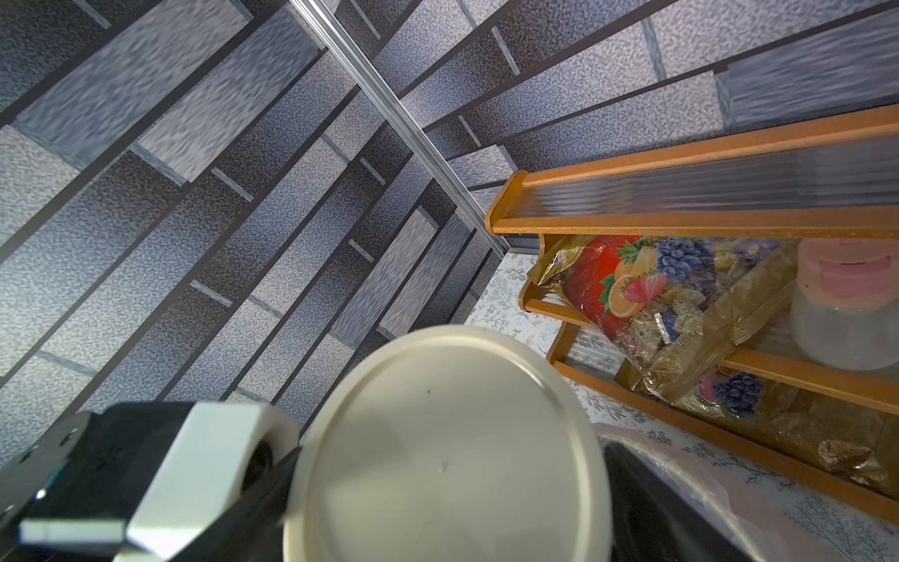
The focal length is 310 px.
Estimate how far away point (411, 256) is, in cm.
79.8
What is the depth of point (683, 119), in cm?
41.3
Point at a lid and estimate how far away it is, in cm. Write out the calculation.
Pixel: (451, 463)
Opposite edges: (304, 444), (597, 444)
Span in pixels = 597 - 304 = 293 px
Real span ~ 7.9 cm
Depth = focal length * real span / span in pixels = 310 * 7.9 / 293 = 8.4 cm
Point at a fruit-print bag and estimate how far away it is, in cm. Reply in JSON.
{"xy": [679, 299], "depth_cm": 32.4}
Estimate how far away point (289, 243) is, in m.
0.629
